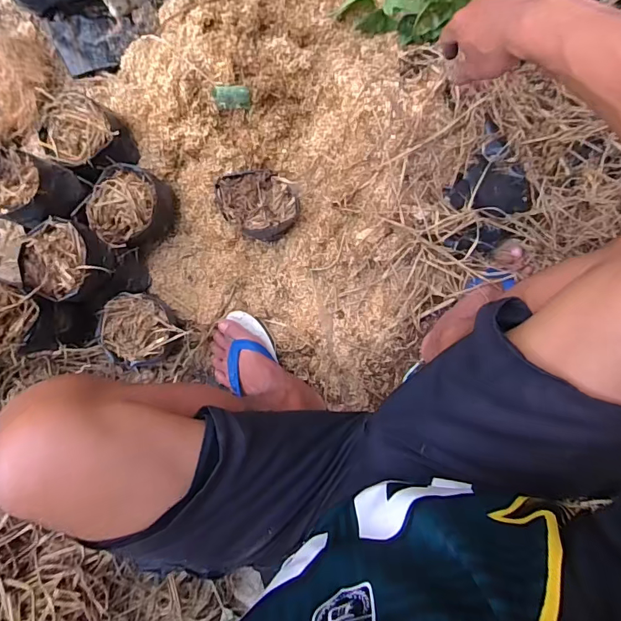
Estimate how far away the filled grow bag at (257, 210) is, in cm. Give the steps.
Endpoints: (216, 203), (299, 203)
True size ≈ 13.5 cm
Size in pixels = 299 - 216 = 83 px
Focal length ≈ 440 px
Distance from the camera = focal length · true size / size in pixels = 440 · 13.5 / 83 = 71.6 cm
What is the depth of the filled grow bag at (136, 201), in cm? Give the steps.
Endpoints: (84, 206), (177, 206)
True size ≈ 15.0 cm
Size in pixels = 177 - 84 = 93 px
Distance from the camera = focal length · true size / size in pixels = 440 · 15.0 / 93 = 71.0 cm
